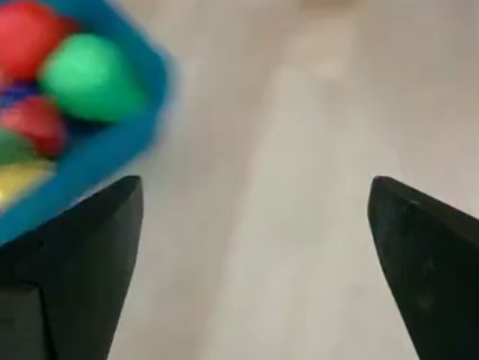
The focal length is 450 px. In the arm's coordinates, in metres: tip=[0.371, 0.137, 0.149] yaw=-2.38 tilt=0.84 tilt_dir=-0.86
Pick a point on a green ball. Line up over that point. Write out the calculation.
Green ball: at (89, 79)
Spot straight below the gripper: (224, 284)
Gap right in the image ~ -0.077 m
Gap up in the image ~ 0.101 m
Image right, in the arm's axes = (cos(yaw), sin(yaw)) = (cos(-2.38), sin(-2.38)) = (-0.724, -0.690)
Image up, in the arm's axes = (-sin(yaw), cos(yaw)) = (0.690, -0.724)
Move = gap right * image right + gap up * image up = -0.077 * (-0.724, -0.690) + 0.101 * (0.690, -0.724) = (0.125, -0.020) m
New position = tip + move = (0.371, 0.137) + (0.125, -0.020) = (0.496, 0.117) m
Distance to move = sqrt(0.125**2 + (-0.020)**2) = 0.127 m
Lined up before moving (within 0.02 m)? 0.127 >= 0.02, so no
